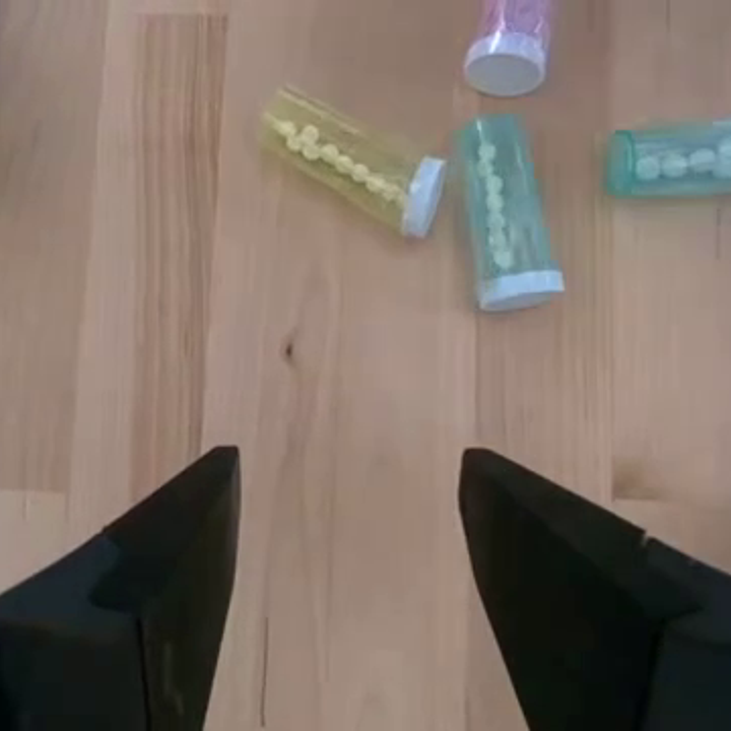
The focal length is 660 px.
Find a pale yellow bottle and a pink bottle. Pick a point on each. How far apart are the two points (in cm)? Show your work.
Pale yellow bottle: at (364, 163), depth ≈ 23.2 cm
Pink bottle: at (508, 49), depth ≈ 22.2 cm
Gap across the image ≈ 6.0 cm
Depth gap = 23.2 − 22.2 = 1.0 cm
Total distance = √(gap across the image² + depth gap²) = √(6.0² + 1.0²) = 6.1 cm
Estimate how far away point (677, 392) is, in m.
0.222
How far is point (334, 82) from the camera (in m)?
0.241
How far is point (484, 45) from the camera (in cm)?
22.6
